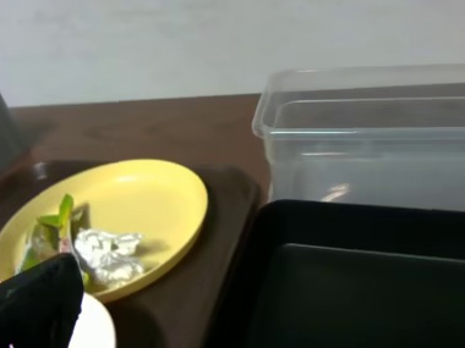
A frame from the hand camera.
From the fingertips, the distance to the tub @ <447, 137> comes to twenty-four centimetres.
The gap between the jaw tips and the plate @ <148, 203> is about thirty-two centimetres.
